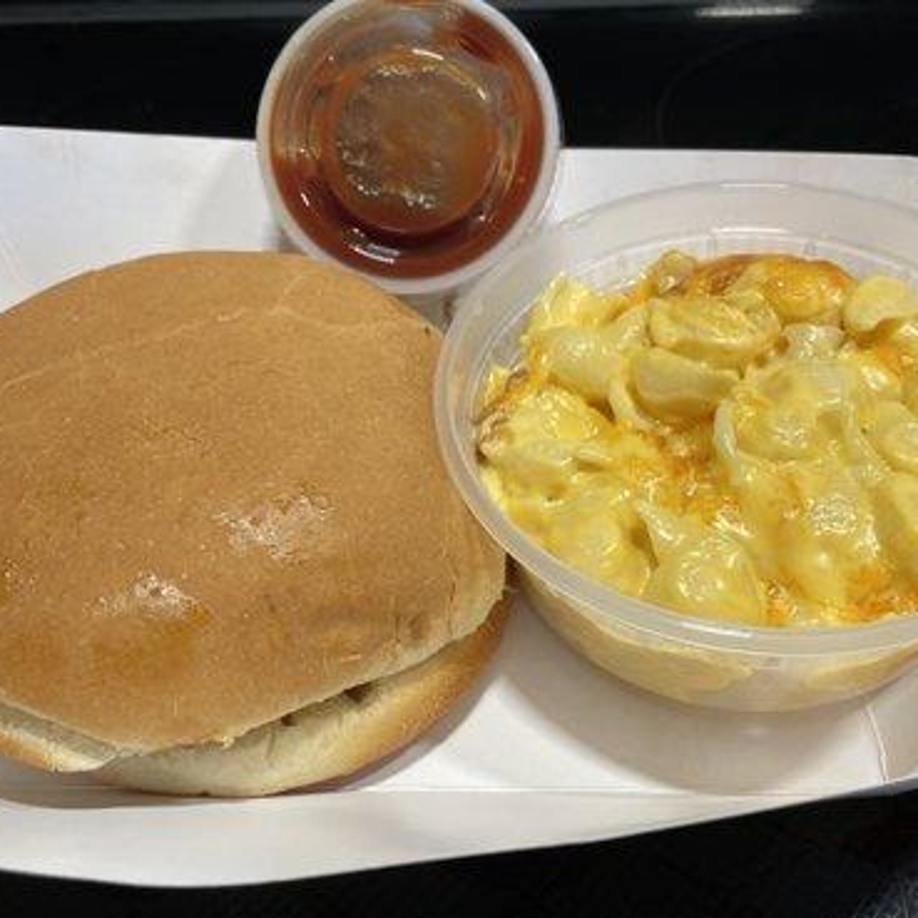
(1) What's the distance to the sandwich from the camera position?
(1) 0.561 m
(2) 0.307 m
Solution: 2
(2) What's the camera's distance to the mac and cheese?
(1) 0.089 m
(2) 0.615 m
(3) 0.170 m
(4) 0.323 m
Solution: 4
